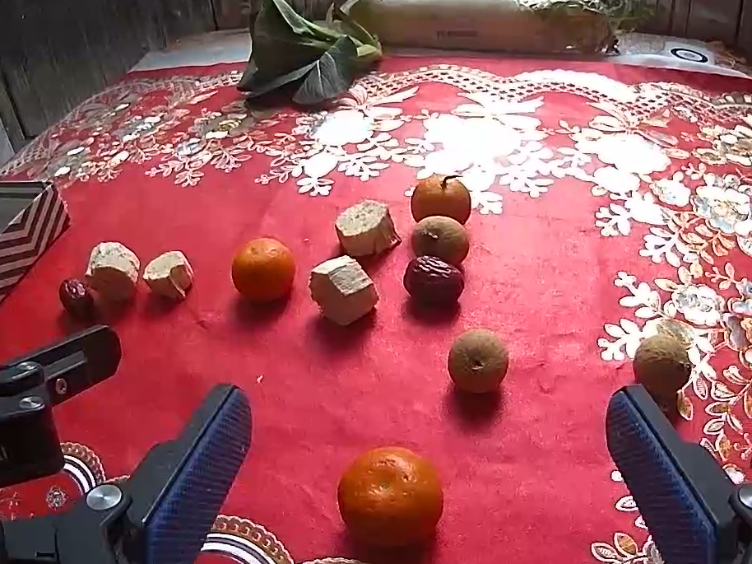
Query: If an ultrasonic sensor beside the lens pinged both, which echo would return first: the chunk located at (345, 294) or the tangerine located at (391, 494)?
(A) the chunk (B) the tangerine
Result: B
Query: If the lens is focused on the chunk, should I tell the photographer to turn the focus nearer or farther to sharpen the tangerine located at (391, 494)?
(A) farther (B) nearer
Result: B
Query: Suppose the gripper picks items starting from the bottom of the frame and working up. Which of the chunk or the tangerine located at (391, 494) does it pick first?
(A) the tangerine (B) the chunk
Result: A
